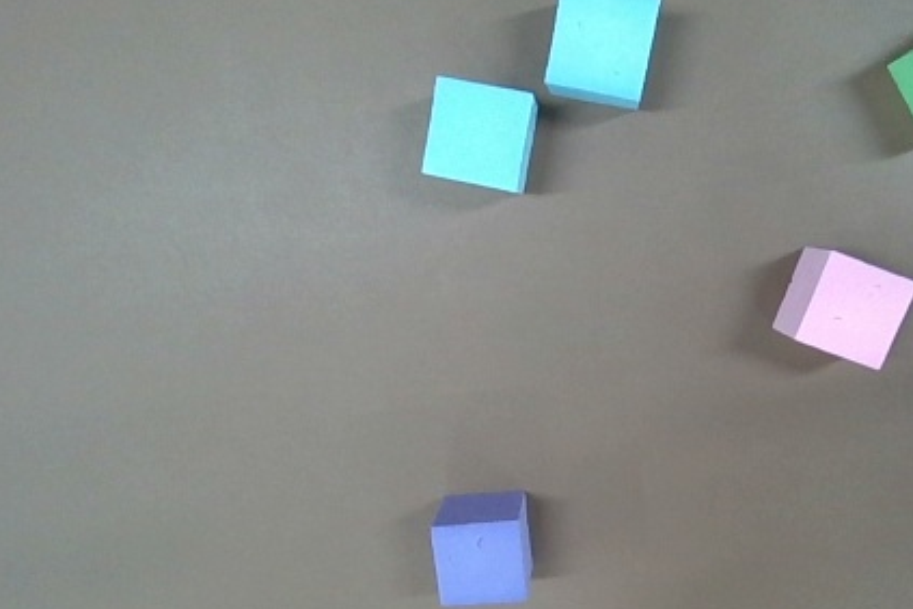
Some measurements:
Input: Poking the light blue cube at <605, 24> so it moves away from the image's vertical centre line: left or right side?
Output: left
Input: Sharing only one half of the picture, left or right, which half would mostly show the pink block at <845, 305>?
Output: right
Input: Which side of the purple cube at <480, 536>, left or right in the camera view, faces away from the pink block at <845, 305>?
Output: left
